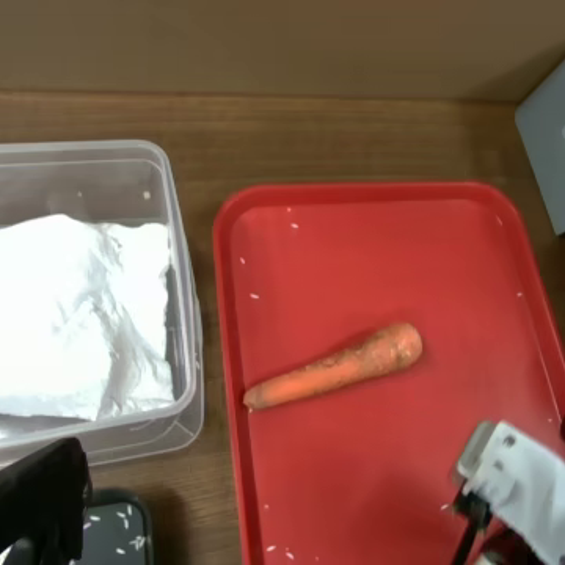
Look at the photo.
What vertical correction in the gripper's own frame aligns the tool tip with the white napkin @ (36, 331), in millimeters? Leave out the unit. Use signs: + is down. 99
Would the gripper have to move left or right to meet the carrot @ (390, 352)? right
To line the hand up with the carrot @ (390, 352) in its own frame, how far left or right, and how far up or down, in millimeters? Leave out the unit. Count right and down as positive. 39, 150
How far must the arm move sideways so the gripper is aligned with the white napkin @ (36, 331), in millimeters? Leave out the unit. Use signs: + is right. -195
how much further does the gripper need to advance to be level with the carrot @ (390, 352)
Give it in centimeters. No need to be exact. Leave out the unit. 26
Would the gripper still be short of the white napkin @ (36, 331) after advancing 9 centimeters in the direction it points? yep
